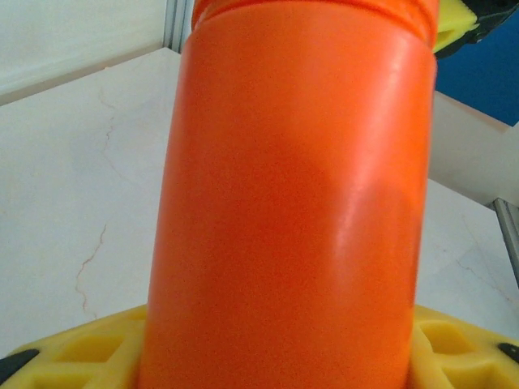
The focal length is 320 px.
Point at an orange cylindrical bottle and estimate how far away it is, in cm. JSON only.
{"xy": [284, 273], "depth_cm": 5.1}
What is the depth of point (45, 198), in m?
0.313
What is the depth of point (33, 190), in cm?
31.6
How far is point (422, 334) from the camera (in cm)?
6.6
